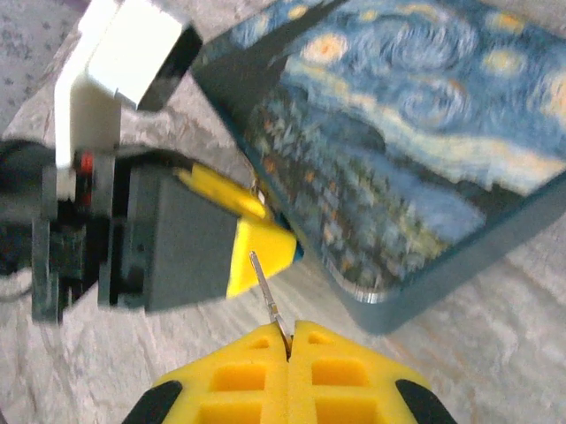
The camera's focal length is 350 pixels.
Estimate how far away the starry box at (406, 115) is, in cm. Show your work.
Real size: about 13.1 cm
Edge pixels: (273, 204), (540, 26)
Size in pixels = sqrt((540 - 273)^2 + (204 - 26)^2) = 321 px
Distance from the camera = focal length * real size / size in pixels = 350 * 13.1 / 321 = 14.3 cm
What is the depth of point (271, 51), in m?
0.197
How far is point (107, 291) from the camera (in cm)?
14.3
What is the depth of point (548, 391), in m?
0.154
